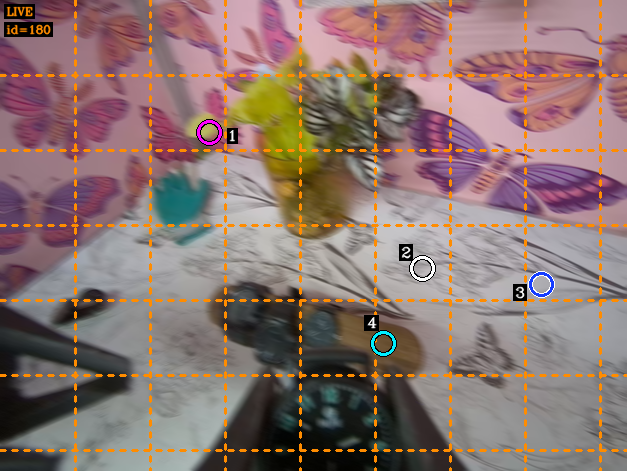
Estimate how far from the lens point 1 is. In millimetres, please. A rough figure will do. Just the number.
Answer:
356
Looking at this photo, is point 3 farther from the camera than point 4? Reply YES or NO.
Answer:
YES.
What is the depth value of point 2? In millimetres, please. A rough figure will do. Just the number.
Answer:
432
